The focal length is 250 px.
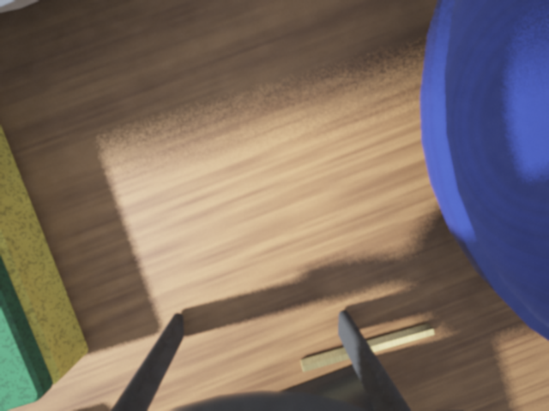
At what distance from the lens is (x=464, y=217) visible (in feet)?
0.204

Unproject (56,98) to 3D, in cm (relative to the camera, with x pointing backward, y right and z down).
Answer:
(-9.6, -8.3, -4.1)

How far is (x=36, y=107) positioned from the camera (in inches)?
3.77

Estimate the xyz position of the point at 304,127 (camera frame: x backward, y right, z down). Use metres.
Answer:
(-0.102, 0.012, -0.032)

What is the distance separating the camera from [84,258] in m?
0.102

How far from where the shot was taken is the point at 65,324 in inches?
3.80

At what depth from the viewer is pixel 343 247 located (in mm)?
107

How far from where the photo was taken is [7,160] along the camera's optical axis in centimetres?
9.2

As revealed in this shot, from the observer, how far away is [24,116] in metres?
0.096

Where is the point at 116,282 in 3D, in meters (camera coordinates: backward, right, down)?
(-0.103, -0.065, 0.032)

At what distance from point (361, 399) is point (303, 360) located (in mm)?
25

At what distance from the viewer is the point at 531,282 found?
8.9 cm

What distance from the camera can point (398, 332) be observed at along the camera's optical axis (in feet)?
0.359

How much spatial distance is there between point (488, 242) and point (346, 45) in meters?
0.093
